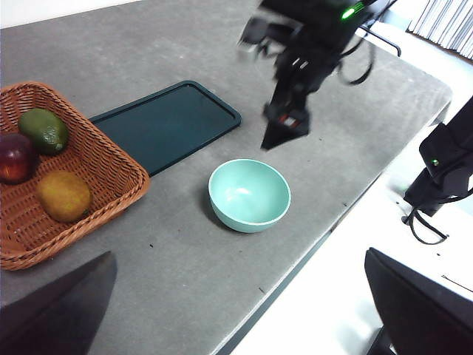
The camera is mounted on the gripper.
left or right from the gripper to the dark red fruit: left
the golden oval fruit left or right of hand: left
fingertips to the mint-green bowl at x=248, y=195 along approach axis (millimeters): 386
the wicker basket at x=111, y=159 lateral offset from the fingertips (millimeters; count right as positive): -184
camera range to the golden oval fruit (millimeters): 419
